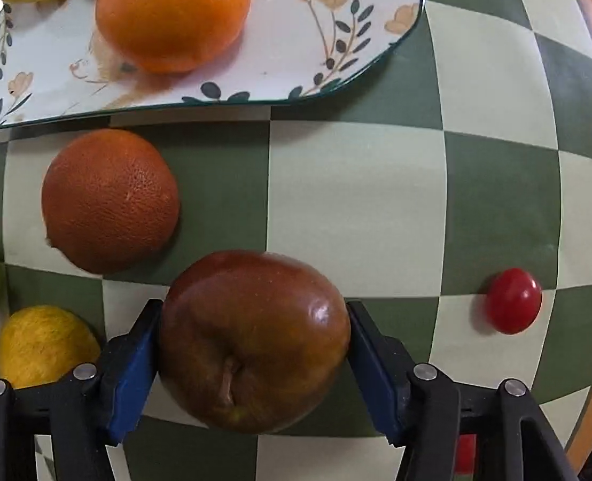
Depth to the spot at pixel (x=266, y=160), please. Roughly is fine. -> The depth at the spot at pixel (x=266, y=160) is 138 mm.
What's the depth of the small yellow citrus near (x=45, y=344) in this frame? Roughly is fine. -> In this image, the depth of the small yellow citrus near (x=45, y=344) is roughly 104 mm.
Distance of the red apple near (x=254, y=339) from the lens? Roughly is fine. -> The distance between the camera and the red apple near (x=254, y=339) comes out to 87 mm.
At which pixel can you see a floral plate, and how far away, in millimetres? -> (x=43, y=83), 125 mm
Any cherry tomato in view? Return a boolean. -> true
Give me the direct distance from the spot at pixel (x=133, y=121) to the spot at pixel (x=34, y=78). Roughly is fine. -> Measured in 3D, the distance from the spot at pixel (x=133, y=121) to the spot at pixel (x=34, y=78) is 78 mm.
